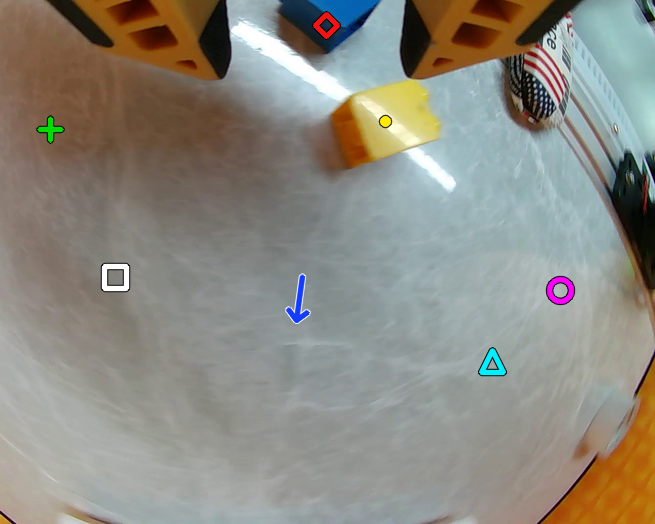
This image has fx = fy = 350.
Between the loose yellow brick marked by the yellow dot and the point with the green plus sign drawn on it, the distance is 7.5 inches.
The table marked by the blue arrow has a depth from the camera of 7.3 inches.
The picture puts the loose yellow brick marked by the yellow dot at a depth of 5.8 inches.
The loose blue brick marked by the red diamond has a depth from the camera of 5.7 inches.
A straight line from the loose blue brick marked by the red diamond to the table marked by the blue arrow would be 6.1 inches long.
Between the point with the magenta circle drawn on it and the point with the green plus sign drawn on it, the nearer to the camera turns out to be the point with the green plus sign drawn on it.
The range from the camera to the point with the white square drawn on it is 6.4 inches.
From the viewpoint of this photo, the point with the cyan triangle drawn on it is 8.6 inches away.
